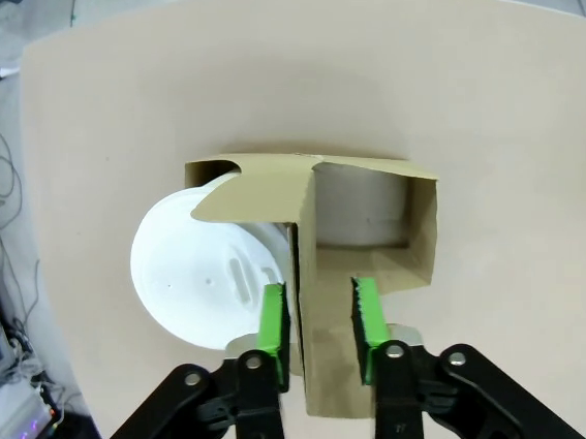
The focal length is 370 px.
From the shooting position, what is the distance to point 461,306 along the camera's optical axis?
0.358m

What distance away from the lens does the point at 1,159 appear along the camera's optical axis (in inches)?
53.45

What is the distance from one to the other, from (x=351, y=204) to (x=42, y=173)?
34.9cm

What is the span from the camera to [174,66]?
1.078 ft

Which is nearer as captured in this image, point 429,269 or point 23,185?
point 429,269

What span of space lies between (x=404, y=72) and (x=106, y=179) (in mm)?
314

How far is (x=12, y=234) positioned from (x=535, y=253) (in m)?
1.928

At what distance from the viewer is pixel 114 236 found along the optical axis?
0.375 metres

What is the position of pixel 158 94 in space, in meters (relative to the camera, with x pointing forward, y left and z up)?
(0.336, 0.131, 0.121)

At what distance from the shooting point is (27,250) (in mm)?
1440

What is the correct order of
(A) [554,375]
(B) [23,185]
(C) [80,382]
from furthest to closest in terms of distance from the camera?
(B) [23,185] > (C) [80,382] > (A) [554,375]

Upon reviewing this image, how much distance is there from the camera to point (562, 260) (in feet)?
1.104

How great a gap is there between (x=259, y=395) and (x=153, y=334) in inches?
13.88

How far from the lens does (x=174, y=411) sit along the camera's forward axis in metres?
0.086

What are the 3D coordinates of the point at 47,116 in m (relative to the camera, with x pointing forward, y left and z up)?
(0.351, 0.280, 0.116)

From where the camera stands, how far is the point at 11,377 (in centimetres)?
149.7

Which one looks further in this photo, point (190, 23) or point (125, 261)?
point (125, 261)

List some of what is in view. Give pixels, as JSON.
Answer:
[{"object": "upright handle", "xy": [331, 355]}]
